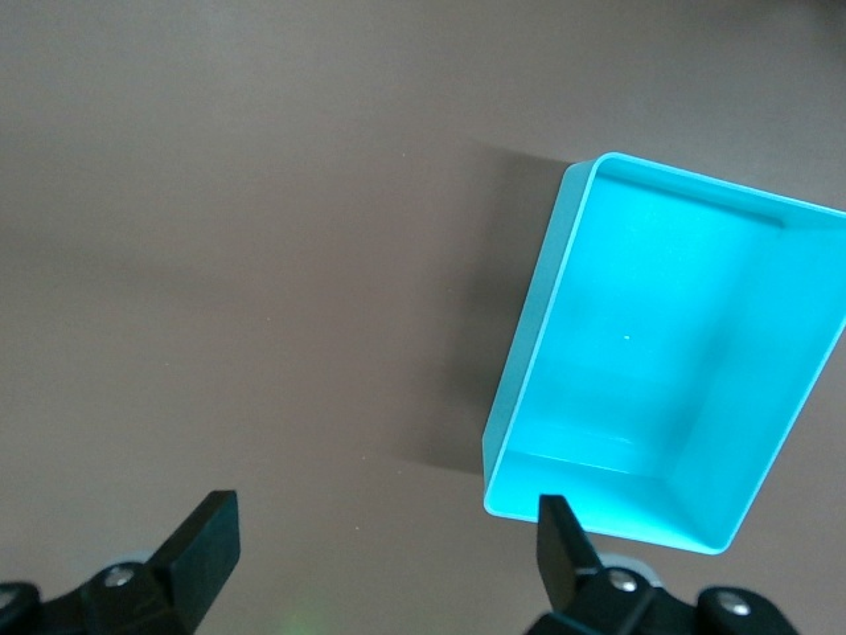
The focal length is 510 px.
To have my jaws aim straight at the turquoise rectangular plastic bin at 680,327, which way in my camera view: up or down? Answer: The gripper, to aim squarely at the turquoise rectangular plastic bin at 680,327, must move in the image up.
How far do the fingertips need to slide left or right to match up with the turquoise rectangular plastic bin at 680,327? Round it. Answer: For the fingers to line up with the turquoise rectangular plastic bin at 680,327, the hand should shift 27 cm right.
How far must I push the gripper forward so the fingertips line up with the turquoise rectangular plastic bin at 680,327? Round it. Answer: In the pointing direction, the distance still to close between the jaws and the turquoise rectangular plastic bin at 680,327 is 35 cm.
